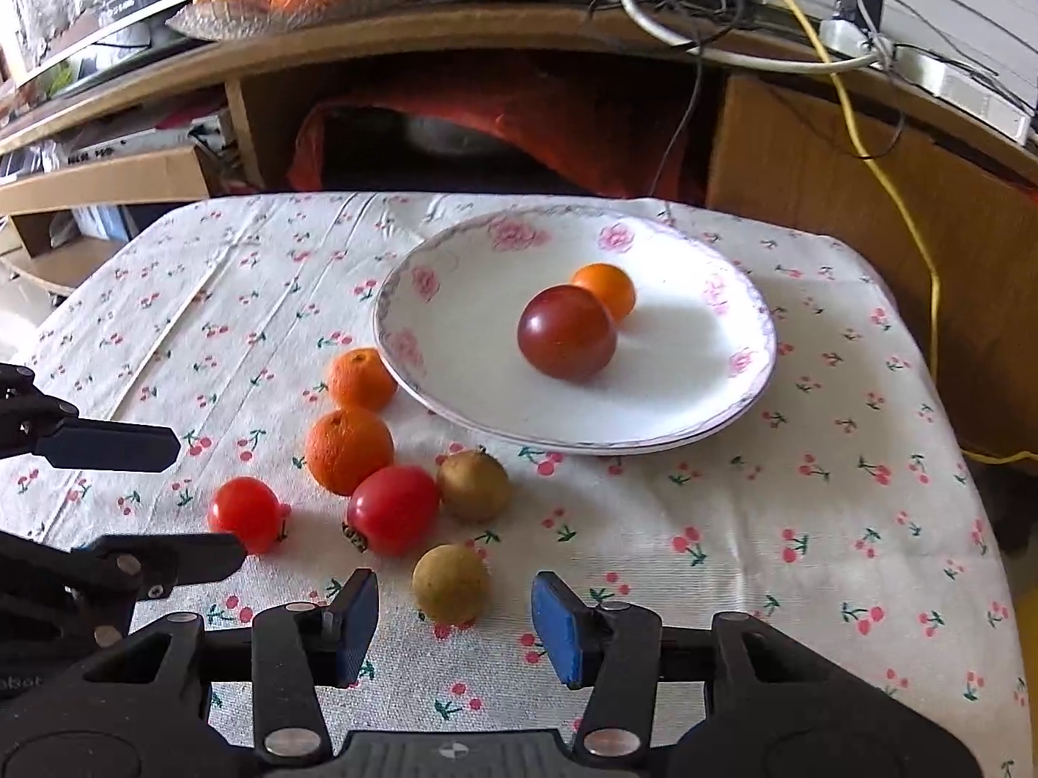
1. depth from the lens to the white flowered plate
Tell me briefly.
Maybe 22.7cm.
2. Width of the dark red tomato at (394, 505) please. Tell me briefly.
Somewhere near 2.9cm.
